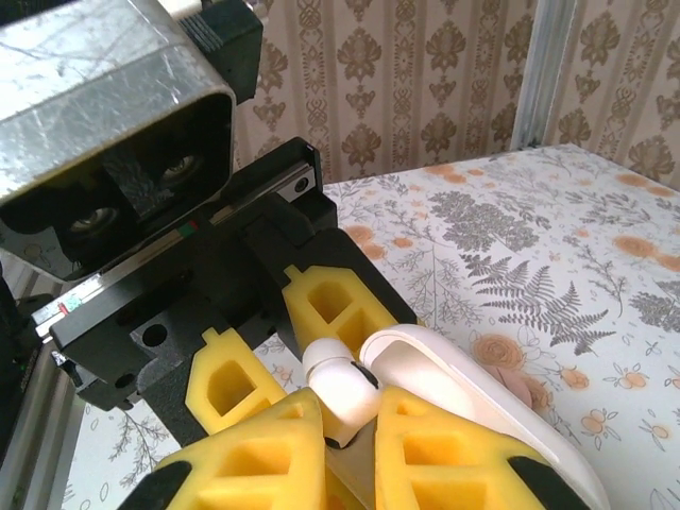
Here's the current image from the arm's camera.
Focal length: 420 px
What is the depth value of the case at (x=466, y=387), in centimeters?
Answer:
8.6 cm.
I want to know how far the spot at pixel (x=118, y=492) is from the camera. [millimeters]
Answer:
The depth is 258 mm.
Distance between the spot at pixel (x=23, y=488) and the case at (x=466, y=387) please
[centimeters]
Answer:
32.4 cm or so.
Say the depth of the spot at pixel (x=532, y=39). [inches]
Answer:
Roughly 26.5 in from the viewpoint.
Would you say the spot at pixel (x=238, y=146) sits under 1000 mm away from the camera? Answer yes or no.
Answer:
Yes.
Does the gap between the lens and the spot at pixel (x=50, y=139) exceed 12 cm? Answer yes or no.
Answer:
No.
